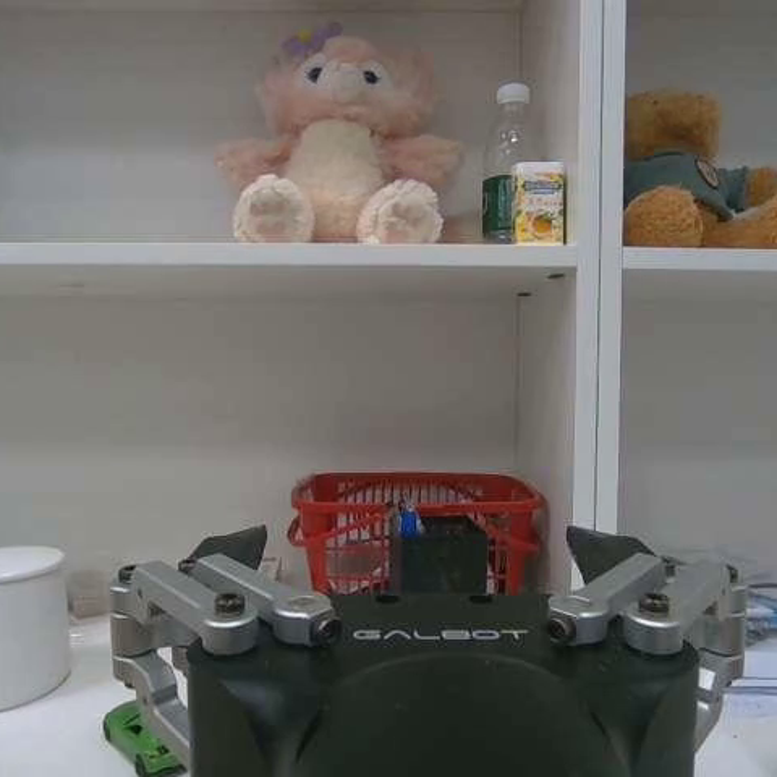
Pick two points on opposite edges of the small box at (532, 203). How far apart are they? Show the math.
Physical size ≈ 4.4 cm
Opposite edges: (513, 203), (564, 203)
Size in pixels = 564 − 513 = 51 px
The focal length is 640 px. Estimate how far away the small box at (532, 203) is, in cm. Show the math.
Distance = focal length × physical size ÷ size in pixels = 640 × 4.4 ÷ 51 = 55.2 cm
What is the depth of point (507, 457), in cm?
77.6
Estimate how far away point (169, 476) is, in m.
0.773
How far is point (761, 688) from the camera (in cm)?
46.9
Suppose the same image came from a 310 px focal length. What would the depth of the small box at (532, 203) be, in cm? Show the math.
Distance = focal length × physical size ÷ size in pixels = 310 × 4.4 ÷ 51 = 26.7 cm
